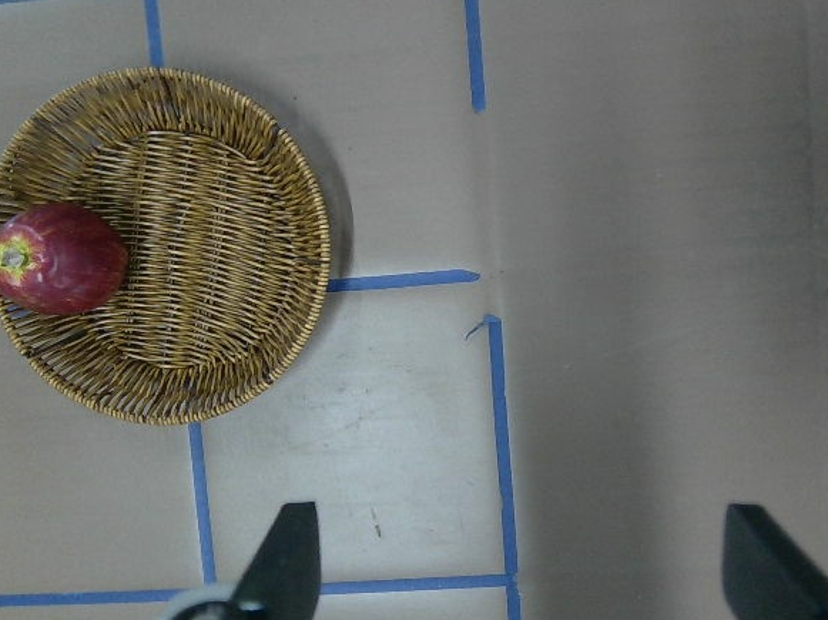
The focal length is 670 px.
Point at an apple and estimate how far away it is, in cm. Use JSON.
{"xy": [60, 261], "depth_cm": 43.7}
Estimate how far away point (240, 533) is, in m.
0.520
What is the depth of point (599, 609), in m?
0.514
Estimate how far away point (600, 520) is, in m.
0.508
